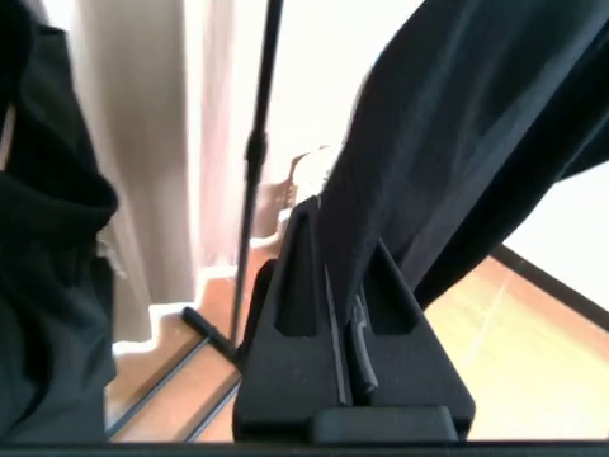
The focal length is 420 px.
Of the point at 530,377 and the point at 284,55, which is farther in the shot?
the point at 530,377

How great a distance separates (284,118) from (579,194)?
101.3 cm

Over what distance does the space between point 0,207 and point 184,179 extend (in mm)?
647

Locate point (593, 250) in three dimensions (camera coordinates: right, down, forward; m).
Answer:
(0.997, 0.077, 1.418)

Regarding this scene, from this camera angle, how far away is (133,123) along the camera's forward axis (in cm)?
68.9

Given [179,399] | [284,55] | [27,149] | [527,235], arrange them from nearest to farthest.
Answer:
[27,149]
[284,55]
[179,399]
[527,235]

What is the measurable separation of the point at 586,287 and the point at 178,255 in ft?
4.764

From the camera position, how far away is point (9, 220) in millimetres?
231

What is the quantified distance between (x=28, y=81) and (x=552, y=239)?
1618mm

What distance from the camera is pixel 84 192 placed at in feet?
1.053

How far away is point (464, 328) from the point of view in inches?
57.85

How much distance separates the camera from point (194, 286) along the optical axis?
126.3cm

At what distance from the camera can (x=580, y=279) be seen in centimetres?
150.9

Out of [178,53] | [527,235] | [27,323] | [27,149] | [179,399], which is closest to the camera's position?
[27,323]

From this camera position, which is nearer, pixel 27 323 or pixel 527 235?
pixel 27 323

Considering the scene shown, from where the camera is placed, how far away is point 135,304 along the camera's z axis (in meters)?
1.065

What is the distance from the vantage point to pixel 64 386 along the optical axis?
249 mm

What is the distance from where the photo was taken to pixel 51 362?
0.237 meters

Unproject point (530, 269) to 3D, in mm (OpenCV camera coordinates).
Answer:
(880, 161, 1600)

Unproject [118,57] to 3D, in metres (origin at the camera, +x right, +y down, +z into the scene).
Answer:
(-0.273, -0.250, 0.587)

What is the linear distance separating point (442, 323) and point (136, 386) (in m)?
1.024

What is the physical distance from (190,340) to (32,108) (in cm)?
104.9
